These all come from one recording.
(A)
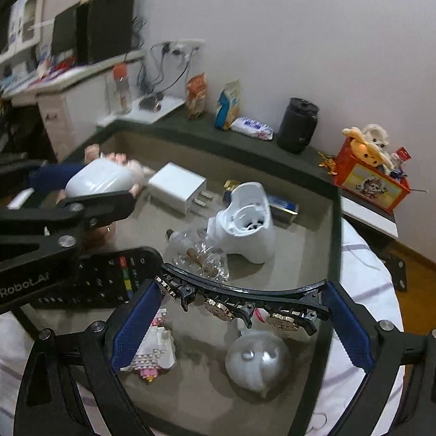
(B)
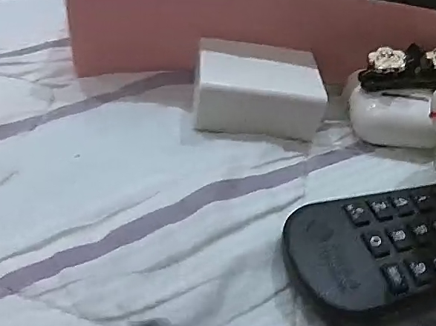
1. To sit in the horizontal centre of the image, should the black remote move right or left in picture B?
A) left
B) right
A
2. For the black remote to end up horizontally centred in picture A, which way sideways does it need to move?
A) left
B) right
B
